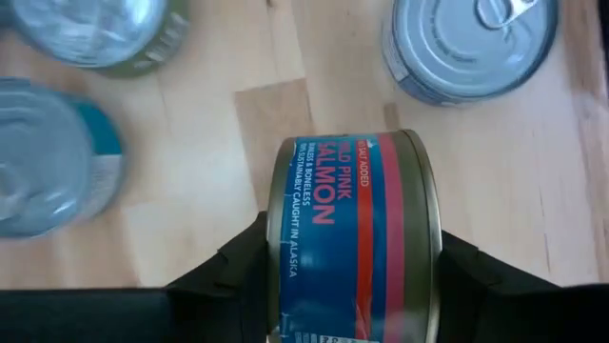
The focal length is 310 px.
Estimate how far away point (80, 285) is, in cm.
20.3
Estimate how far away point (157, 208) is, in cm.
19.8
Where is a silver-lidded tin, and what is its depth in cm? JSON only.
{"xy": [466, 47], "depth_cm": 16.1}
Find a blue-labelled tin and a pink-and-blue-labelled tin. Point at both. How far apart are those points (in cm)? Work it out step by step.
Blue-labelled tin: at (62, 160), depth ≈ 16.5 cm
Pink-and-blue-labelled tin: at (356, 243), depth ≈ 7.5 cm
Difference across the image ≈ 14.6 cm
Depth difference = 16.5 − 7.5 = 9.0 cm
Distance = √(difference across the image² + depth difference²) = √(14.6² + 9.0²) = 17.2 cm
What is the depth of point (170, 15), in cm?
16.4
